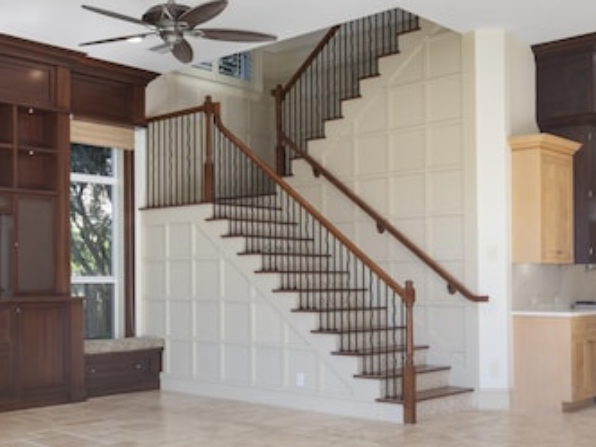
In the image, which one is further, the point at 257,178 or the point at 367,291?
the point at 257,178

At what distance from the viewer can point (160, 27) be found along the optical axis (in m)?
5.09

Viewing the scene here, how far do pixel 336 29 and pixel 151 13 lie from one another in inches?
191

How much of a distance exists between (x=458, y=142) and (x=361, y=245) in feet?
4.85

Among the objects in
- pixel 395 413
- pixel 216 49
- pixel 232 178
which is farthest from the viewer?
pixel 232 178

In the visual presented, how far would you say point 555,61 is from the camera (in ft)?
26.5

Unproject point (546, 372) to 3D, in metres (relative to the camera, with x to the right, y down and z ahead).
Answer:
(2.17, 1.31, 7.13)

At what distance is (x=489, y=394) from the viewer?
731 cm

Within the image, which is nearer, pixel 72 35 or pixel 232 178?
pixel 72 35

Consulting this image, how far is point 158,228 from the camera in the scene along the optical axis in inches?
341

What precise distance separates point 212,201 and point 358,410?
8.84ft

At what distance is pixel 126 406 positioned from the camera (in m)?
7.28

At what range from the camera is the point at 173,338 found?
27.7 feet

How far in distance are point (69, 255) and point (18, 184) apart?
83cm

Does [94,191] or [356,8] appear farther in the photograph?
[94,191]

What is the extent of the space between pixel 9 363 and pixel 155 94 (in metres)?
3.68

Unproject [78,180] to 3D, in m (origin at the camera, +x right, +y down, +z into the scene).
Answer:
(-2.36, -0.46, 8.48)

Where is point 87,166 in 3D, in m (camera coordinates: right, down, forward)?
(-2.28, -0.62, 8.59)

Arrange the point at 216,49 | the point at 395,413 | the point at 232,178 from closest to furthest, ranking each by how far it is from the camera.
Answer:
the point at 395,413
the point at 216,49
the point at 232,178

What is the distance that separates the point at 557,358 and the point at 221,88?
5384 millimetres

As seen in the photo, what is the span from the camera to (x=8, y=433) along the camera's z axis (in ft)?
19.5

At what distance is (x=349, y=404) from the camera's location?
6.85 m

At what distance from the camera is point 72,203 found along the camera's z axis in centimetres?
843
